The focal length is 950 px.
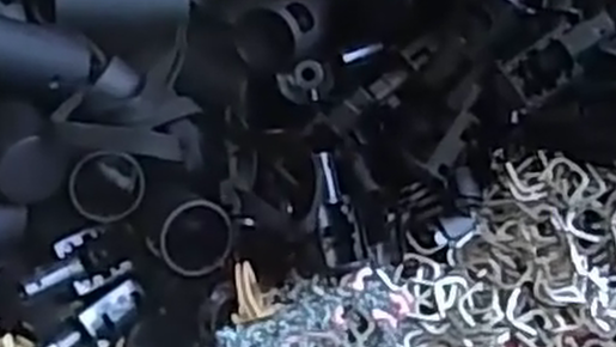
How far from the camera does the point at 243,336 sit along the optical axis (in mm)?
423

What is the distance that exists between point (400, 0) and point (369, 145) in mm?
67

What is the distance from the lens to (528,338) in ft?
1.37

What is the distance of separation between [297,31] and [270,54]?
0.02 metres

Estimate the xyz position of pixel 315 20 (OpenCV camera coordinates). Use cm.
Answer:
(0.3, -7.0, 43.3)

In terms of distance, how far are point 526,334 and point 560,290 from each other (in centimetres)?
2.4

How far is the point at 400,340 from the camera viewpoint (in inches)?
16.49

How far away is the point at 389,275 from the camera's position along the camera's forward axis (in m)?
0.43

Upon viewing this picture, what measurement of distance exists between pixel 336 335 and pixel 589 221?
12.2 centimetres

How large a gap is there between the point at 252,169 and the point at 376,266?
2.81 inches

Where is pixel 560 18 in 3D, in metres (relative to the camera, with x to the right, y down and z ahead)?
(0.111, -0.068, 0.415)

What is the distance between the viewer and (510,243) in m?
0.42

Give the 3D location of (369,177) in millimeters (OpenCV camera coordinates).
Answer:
(27, 2, 425)

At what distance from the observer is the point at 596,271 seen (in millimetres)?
418

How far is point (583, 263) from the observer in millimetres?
419

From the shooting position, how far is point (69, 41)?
0.42 m

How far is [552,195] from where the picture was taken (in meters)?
0.42

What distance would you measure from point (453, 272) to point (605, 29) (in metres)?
0.12
